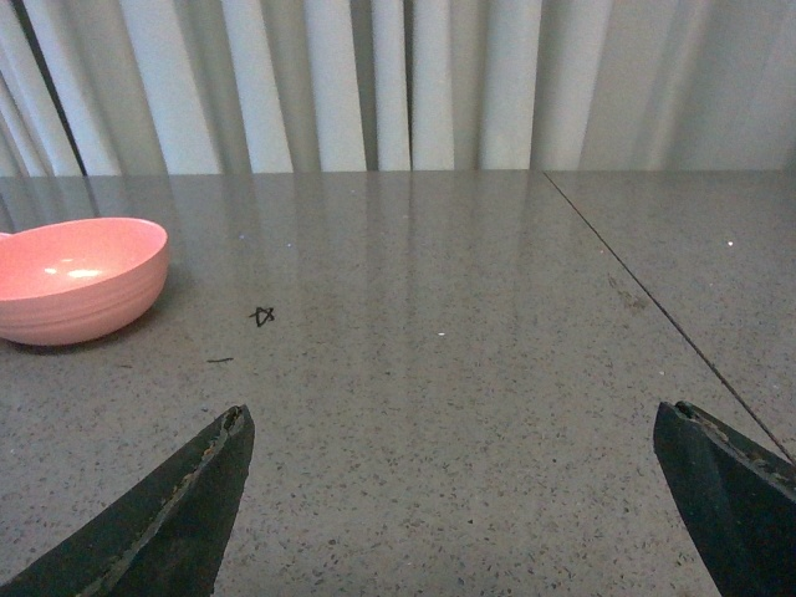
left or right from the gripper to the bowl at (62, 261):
Left.
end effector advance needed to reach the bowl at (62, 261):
11 in.
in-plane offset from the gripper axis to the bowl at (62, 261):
Left by 11 in, down by 4 in.
